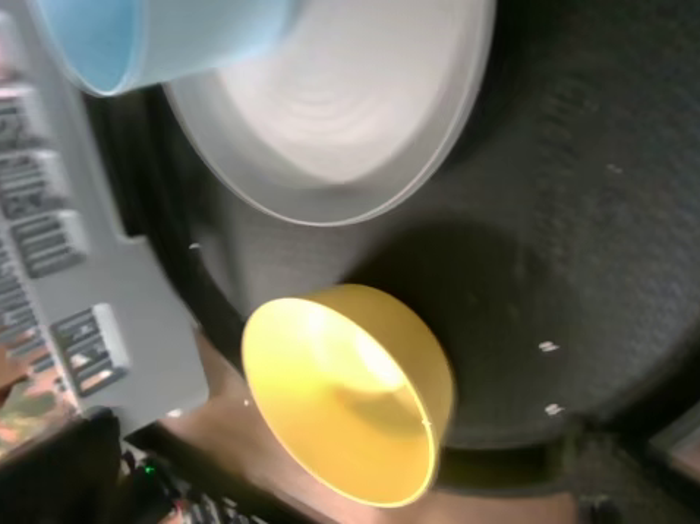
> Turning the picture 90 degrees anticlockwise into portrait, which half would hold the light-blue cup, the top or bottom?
bottom
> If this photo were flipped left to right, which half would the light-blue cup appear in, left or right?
right
